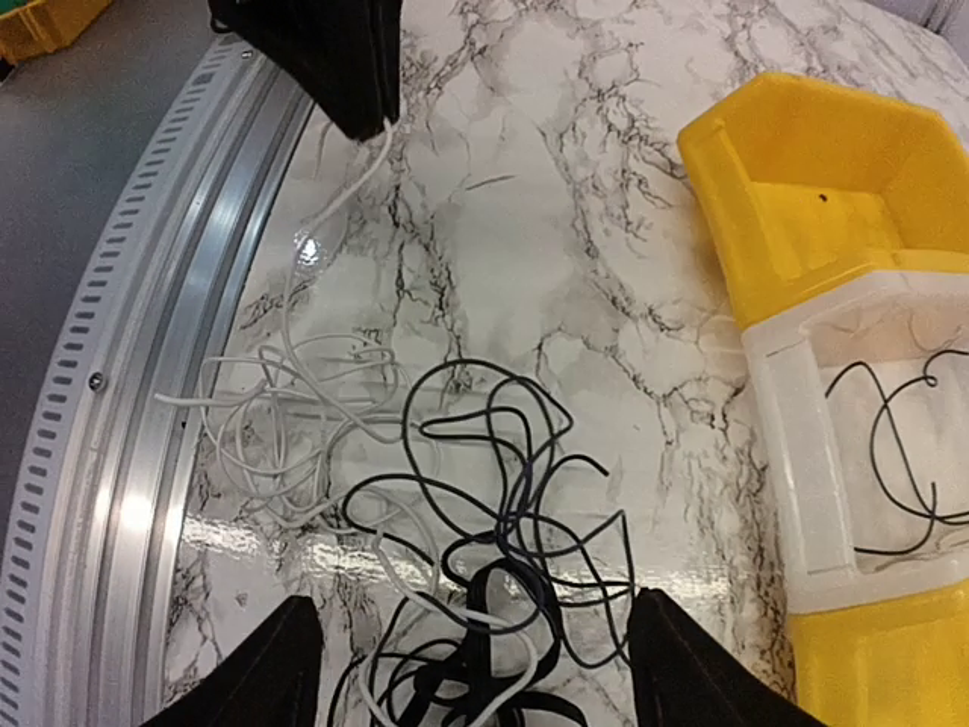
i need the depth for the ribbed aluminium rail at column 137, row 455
21.9 cm
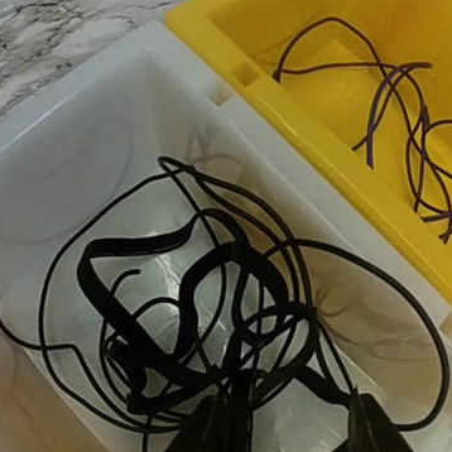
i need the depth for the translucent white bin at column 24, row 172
10.5 cm
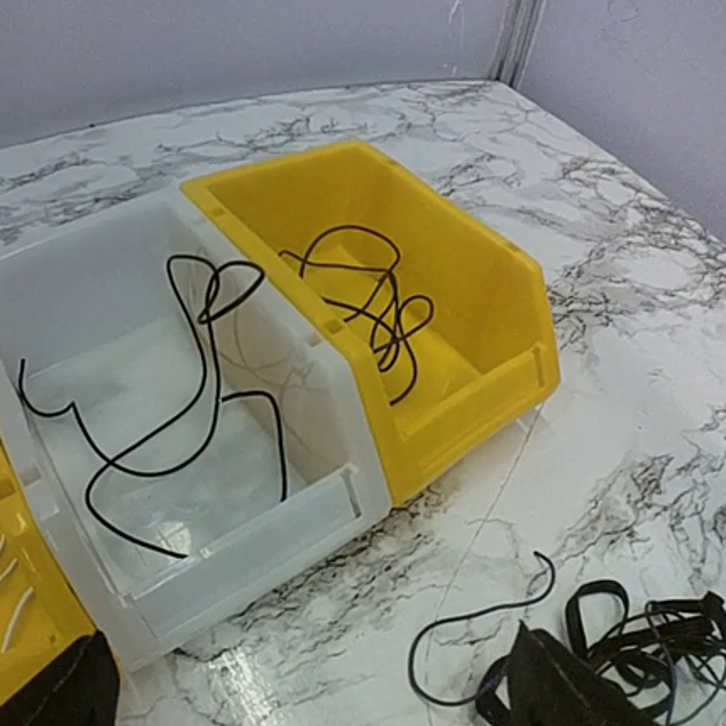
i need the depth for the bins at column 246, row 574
19.3 cm
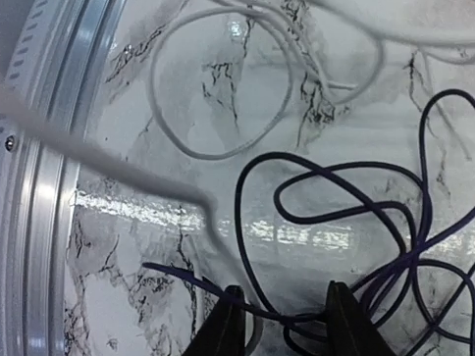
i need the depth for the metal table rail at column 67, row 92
17.0 cm
